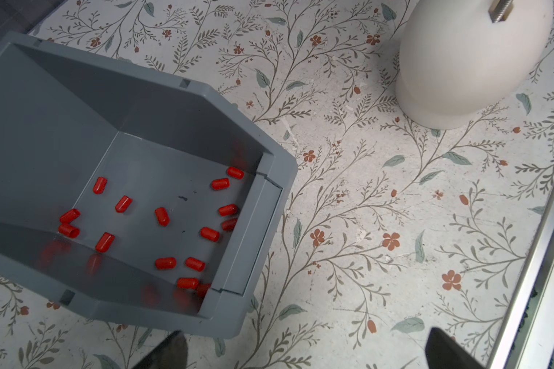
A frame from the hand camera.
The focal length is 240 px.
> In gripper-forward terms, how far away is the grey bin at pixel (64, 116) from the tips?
7.1 in
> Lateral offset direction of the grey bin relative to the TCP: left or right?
Left
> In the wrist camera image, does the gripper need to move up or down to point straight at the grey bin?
Up
